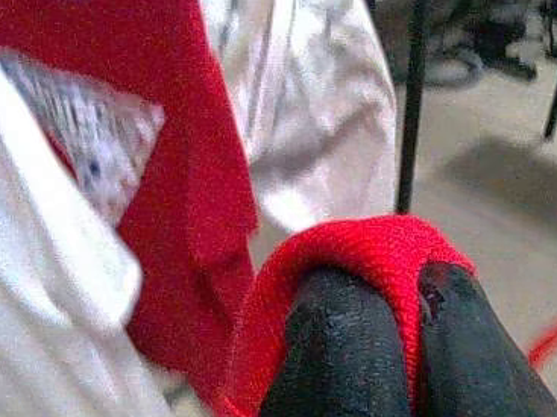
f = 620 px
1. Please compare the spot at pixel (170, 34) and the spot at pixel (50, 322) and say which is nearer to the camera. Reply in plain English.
The spot at pixel (170, 34).
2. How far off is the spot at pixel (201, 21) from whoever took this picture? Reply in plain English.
Around 50 cm.
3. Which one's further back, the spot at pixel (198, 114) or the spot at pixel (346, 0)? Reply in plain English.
The spot at pixel (346, 0) is the more distant one.
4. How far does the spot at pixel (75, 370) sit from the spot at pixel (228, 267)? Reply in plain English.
About 21 cm apart.
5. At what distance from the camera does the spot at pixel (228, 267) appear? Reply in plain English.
Roughly 62 cm from the viewpoint.
